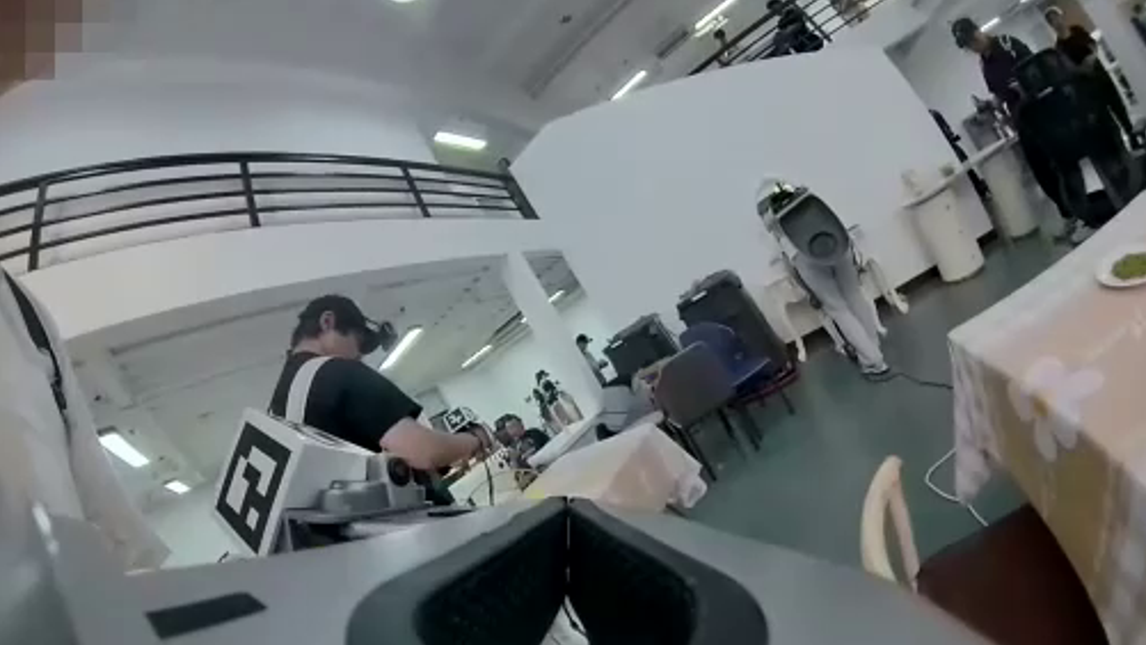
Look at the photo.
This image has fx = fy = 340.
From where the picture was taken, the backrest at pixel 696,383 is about 1.79 m away.
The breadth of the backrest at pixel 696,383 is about 0.40 m.
